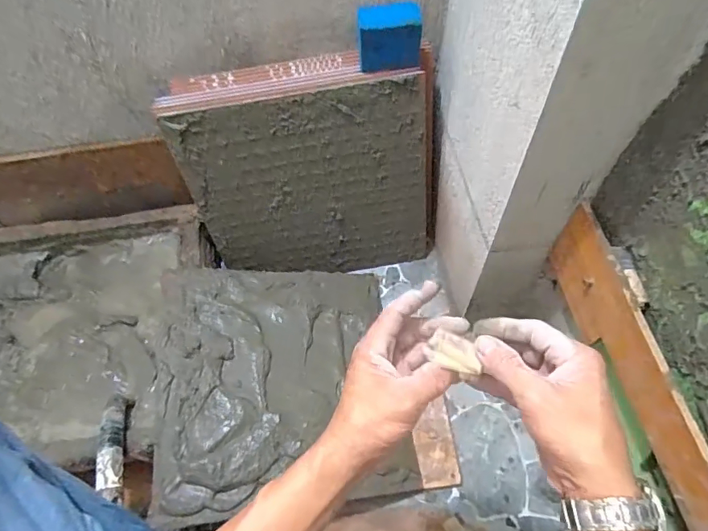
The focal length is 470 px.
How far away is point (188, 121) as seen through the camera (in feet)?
2.224

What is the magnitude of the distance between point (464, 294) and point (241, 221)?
0.405 meters

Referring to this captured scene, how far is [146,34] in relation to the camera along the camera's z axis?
2.117ft

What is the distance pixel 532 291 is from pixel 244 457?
0.494 metres

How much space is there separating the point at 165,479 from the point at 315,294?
1.199 feet

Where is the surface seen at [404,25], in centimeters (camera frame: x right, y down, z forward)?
(6.7, -31.8, 62.1)

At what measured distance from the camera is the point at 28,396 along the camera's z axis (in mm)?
753

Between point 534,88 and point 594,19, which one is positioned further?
point 534,88

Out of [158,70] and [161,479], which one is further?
[158,70]

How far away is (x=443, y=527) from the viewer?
27.34 inches

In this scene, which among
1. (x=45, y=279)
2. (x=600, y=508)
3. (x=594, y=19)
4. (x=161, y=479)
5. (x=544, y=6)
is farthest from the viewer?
(x=45, y=279)

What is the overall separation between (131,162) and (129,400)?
0.410 m

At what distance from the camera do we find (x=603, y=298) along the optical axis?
0.539 metres

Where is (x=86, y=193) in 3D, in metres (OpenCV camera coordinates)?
(-0.499, -0.134, 0.873)

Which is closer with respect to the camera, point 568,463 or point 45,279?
point 568,463

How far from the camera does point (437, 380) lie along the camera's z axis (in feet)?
1.215

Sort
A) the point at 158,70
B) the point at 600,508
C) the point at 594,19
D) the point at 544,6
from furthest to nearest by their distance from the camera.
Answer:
the point at 158,70 → the point at 544,6 → the point at 594,19 → the point at 600,508

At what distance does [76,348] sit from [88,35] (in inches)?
19.20

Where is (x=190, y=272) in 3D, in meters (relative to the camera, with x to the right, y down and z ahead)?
(-0.275, 0.011, 0.787)

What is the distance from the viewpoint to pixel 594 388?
1.041 ft

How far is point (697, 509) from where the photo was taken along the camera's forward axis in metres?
0.434

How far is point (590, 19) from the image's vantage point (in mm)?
371

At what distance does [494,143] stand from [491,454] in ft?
1.606
